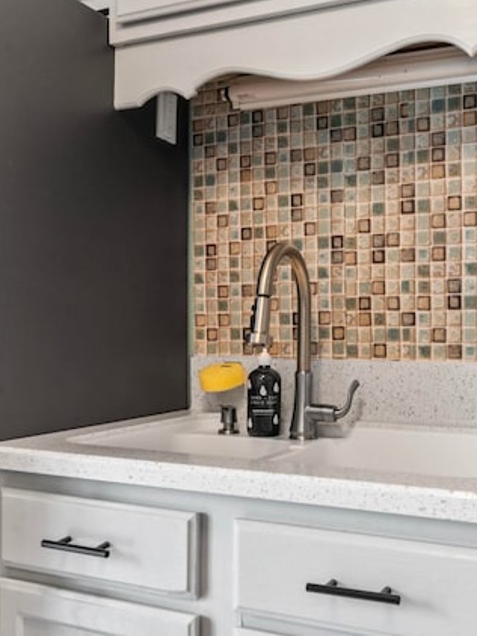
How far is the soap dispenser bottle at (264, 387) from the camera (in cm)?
161.6
